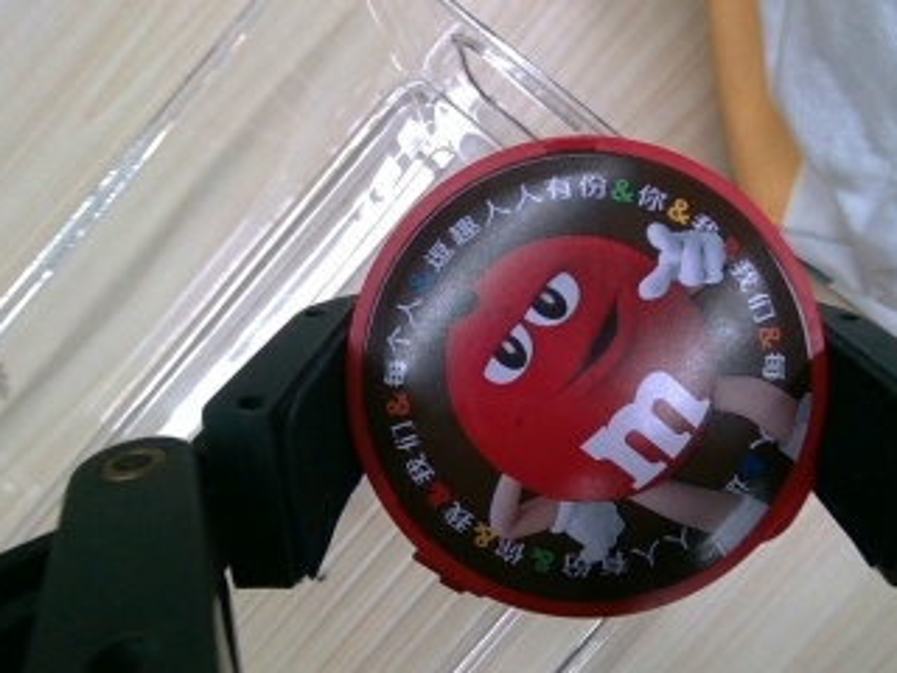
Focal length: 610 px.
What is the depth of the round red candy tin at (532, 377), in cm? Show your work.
Actual size ~ 6.4 cm
Opposite edges: (348, 377), (822, 377)
Size in the image = 822 - 348 = 474 px
Distance from the camera = focal length * actual size / size in the image = 610 * 6.4 / 474 = 8.2 cm
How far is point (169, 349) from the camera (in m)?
0.219
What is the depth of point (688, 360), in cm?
8.0
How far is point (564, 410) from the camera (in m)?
0.081
